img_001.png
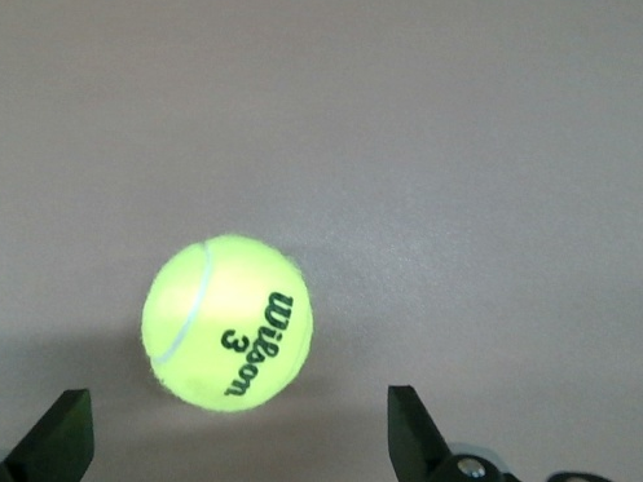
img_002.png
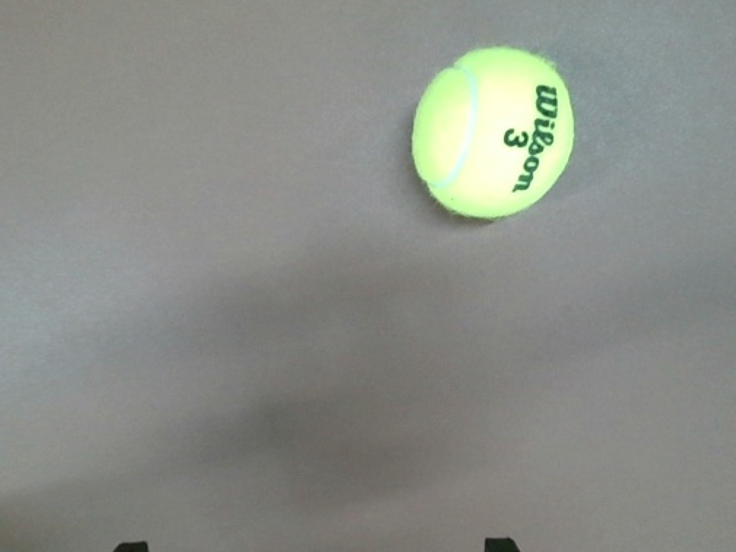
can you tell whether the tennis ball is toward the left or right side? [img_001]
left
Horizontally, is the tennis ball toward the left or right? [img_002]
right
